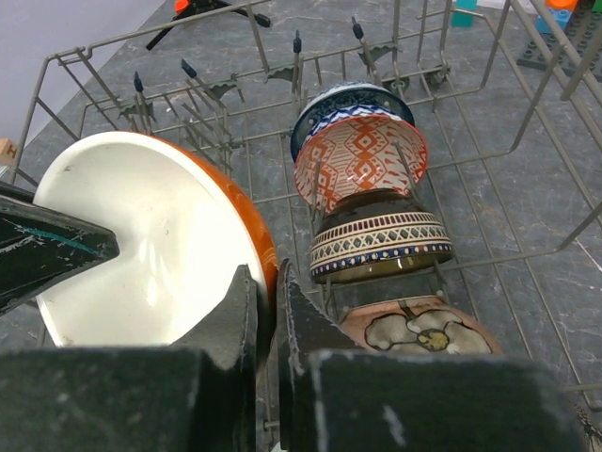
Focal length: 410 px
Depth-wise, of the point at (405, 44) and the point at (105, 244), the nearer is the point at (105, 244).
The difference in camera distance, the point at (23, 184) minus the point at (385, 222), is 27.6 centimeters.
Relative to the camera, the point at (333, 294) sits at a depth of 40.7 centimeters.
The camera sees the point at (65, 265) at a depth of 16.6 centimeters.
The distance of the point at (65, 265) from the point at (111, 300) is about 2.7 centimeters.
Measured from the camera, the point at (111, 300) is 18.1 centimeters away.
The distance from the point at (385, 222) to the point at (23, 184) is 54.2 centimeters.
